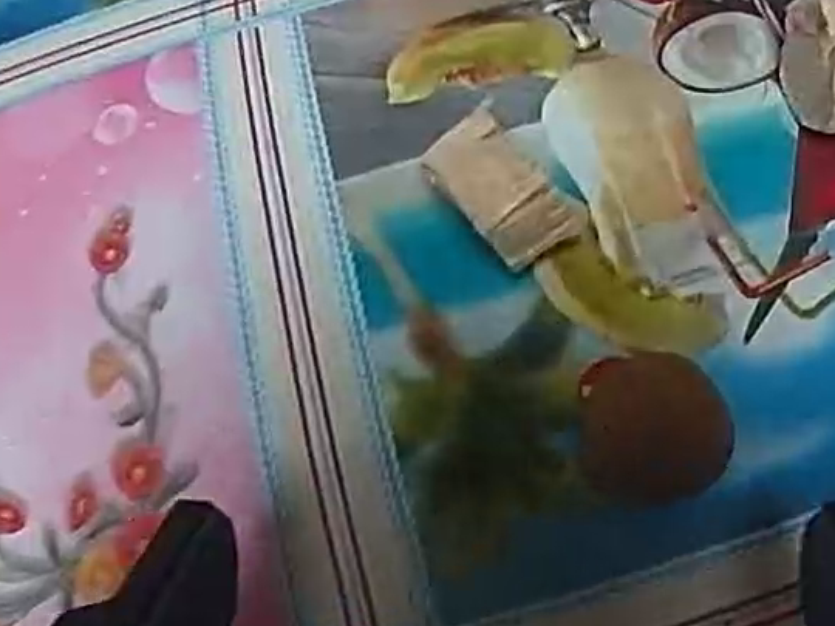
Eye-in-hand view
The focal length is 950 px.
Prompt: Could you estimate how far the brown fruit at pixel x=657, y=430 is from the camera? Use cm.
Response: 14.4

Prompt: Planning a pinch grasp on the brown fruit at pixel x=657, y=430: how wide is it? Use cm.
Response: 2.4

